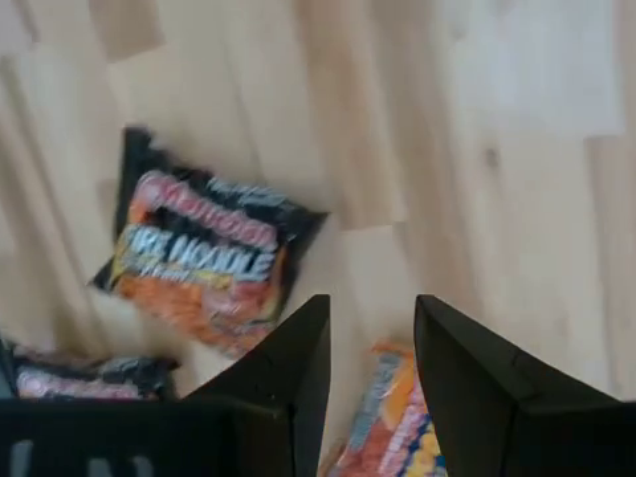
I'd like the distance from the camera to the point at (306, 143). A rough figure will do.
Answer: Its depth is about 0.28 m.
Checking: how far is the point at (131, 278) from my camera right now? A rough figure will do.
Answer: Looks like 0.30 m.
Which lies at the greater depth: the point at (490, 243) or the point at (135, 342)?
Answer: The farther one is the point at (135, 342).
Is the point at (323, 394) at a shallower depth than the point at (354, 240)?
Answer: Yes.
